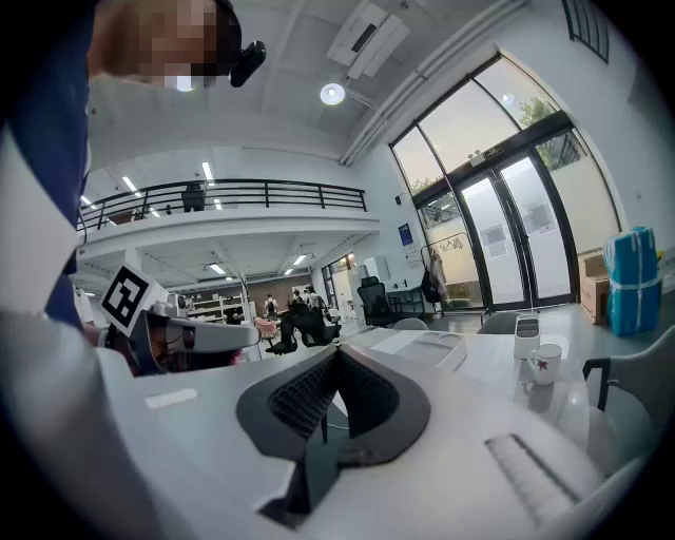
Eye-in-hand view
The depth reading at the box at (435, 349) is 0.5 metres.
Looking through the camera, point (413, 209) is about 3.2 metres away.
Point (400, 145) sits 3.2 metres from the camera.
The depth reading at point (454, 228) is 2.6 metres.
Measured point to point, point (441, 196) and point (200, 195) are 4.6 metres apart.
